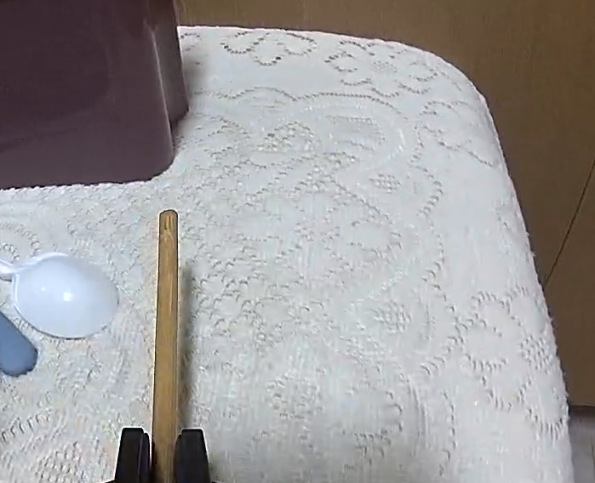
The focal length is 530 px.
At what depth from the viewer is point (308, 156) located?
24.6cm

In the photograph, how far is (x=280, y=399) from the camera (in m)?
0.156

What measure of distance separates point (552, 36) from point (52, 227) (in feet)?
1.106

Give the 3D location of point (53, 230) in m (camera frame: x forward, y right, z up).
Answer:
(0.210, -0.105, 0.006)

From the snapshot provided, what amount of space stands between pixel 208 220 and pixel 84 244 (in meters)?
0.053

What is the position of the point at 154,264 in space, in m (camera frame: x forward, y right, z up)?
(0.195, -0.055, -0.009)

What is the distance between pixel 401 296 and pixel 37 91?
0.169 metres

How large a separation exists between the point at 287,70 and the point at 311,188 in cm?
11.1

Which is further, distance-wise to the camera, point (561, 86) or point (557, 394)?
point (561, 86)

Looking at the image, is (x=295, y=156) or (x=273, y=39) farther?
(x=273, y=39)

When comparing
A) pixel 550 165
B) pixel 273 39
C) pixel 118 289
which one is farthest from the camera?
pixel 550 165

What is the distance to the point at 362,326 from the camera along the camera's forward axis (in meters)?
0.176

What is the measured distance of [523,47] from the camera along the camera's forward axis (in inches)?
12.79

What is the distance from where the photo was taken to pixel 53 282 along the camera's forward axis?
17.9 cm

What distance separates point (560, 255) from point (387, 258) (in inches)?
12.77

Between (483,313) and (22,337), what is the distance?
16.5cm

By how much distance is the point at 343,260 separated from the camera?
0.198 meters

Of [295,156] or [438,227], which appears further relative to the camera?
[295,156]

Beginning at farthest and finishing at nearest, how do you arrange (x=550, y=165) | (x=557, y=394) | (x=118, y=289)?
(x=550, y=165), (x=118, y=289), (x=557, y=394)

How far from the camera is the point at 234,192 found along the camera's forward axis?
0.744 ft

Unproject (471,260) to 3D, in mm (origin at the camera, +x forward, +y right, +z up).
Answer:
(200, 69, -6)

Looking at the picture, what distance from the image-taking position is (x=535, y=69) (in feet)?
1.095

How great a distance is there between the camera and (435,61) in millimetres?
320
